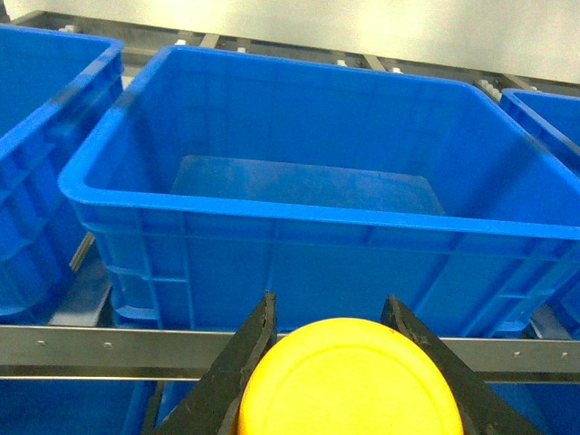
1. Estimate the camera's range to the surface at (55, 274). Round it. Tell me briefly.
33 centimetres, roughly.
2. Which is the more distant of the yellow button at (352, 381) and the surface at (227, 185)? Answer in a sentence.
The surface at (227, 185) is deeper.
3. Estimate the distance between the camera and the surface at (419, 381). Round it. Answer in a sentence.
I'd say 6 centimetres.
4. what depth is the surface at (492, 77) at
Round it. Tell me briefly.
110 centimetres or so.
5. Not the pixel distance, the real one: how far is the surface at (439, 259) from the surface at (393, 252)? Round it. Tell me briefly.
Straight line: 4 centimetres.
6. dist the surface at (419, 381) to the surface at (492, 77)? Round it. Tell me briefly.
Around 128 centimetres, point to point.
